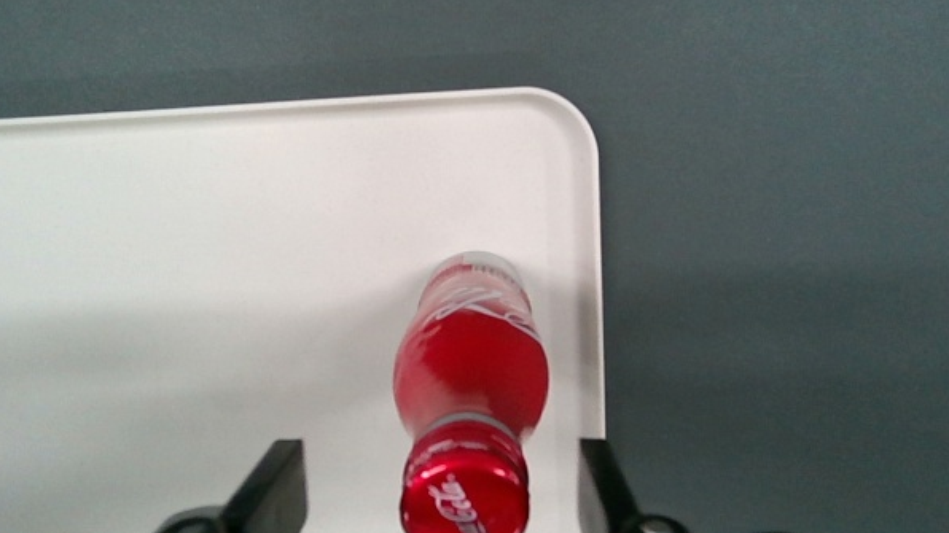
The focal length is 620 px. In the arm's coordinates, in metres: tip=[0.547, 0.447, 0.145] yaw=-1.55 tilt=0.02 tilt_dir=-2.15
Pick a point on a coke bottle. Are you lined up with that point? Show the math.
Coke bottle: at (468, 385)
Going straight down, the gripper lands at: (433, 462)
Offset right in the image: about 0.009 m
Offset up in the image: about 0.014 m
Image right, in the arm's axes = (cos(yaw), sin(yaw)) = (cos(-1.55), sin(-1.55)) = (0.021, -1.000)
Image up, in the arm's axes = (-sin(yaw), cos(yaw)) = (1.000, 0.021)
Move = offset right * image right + offset up * image up = 0.009 * (0.021, -1.000) + 0.014 * (1.000, 0.021) = (0.014, -0.009) m
New position = tip + move = (0.547, 0.447) + (0.014, -0.009) = (0.561, 0.438) m
Distance to move = sqrt(0.014^2 + (-0.009)^2) = 0.017 m
Lined up (within 0.02 m)? 0.017 < 0.02, so yes
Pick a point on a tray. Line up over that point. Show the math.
Tray: at (196, 282)
Going straight down, the gripper lands at: (433, 462)
Offset right in the image: about -0.129 m
Offset up in the image: about 0.020 m
Image right, in the arm's axes = (cos(yaw), sin(yaw)) = (cos(-1.55), sin(-1.55)) = (0.021, -1.000)
Image up, in the arm's axes = (-sin(yaw), cos(yaw)) = (1.000, 0.021)
Move = offset right * image right + offset up * image up = -0.129 * (0.021, -1.000) + 0.020 * (1.000, 0.021) = (0.017, 0.129) m
New position = tip + move = (0.547, 0.447) + (0.017, 0.129) = (0.564, 0.576) m
Distance to move = sqrt(0.017^2 + 0.129^2) = 0.130 m
Already lined up (within 0.02 m)? 0.130 >= 0.02, so no
